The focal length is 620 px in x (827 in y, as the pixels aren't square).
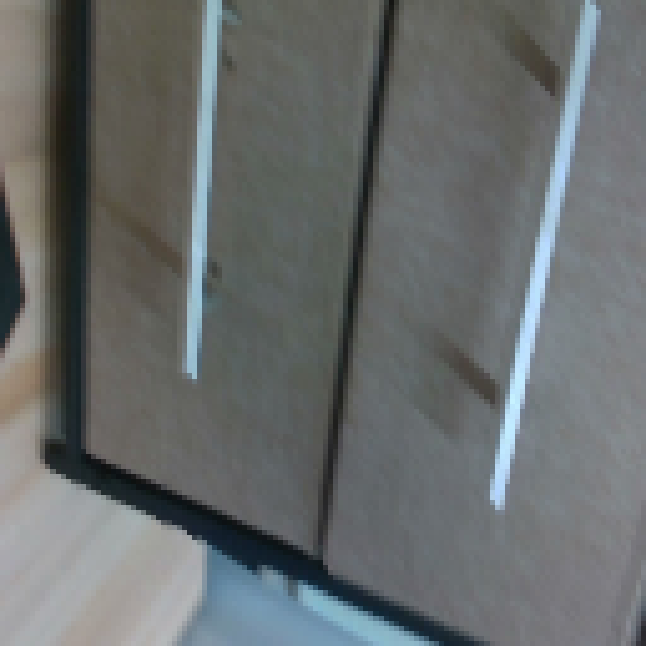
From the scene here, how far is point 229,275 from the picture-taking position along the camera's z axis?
450mm

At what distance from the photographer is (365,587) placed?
1.528ft

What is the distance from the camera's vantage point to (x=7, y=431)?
0.47 m

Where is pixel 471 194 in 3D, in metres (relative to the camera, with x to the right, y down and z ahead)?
(0.092, -0.059, 0.388)

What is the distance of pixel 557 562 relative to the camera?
416mm

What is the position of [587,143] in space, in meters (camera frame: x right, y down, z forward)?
(0.153, -0.077, 0.364)

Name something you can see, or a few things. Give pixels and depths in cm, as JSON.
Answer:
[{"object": "slim silver metal handle", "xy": [537, 264], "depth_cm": 38.1}, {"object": "grey-brown wooden top drawer", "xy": [466, 280], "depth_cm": 39.8}]

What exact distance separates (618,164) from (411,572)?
0.24m

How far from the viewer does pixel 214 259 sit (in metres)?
0.45

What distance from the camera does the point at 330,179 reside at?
0.41 m

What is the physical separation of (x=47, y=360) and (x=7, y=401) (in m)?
0.04

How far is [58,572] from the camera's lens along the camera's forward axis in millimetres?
555

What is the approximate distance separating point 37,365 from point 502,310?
1.157 ft

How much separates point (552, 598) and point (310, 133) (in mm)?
284

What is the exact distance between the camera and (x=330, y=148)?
412mm
